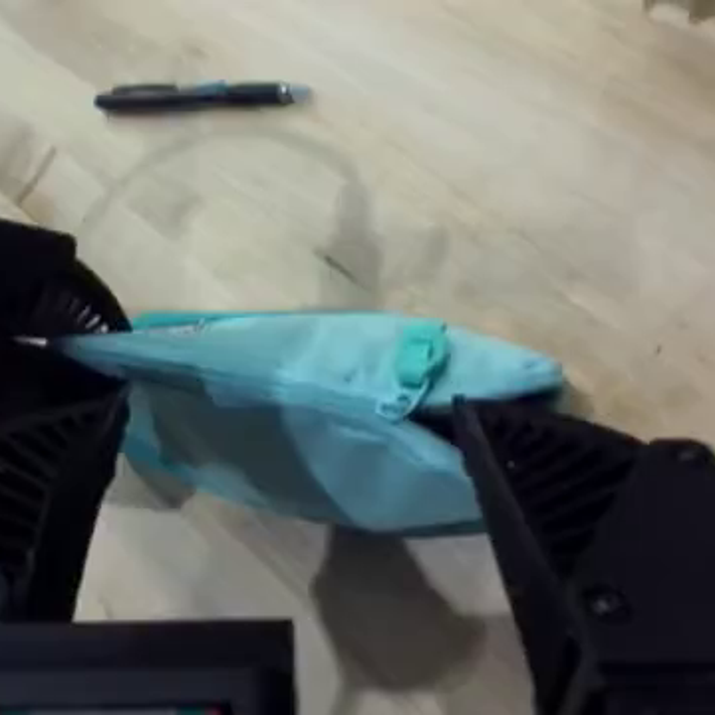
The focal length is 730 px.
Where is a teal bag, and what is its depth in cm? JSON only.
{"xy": [279, 396], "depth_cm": 27.1}
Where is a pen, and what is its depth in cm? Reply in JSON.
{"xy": [138, 98], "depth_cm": 44.5}
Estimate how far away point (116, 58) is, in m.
0.474
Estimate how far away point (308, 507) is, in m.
0.296
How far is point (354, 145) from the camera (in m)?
0.390
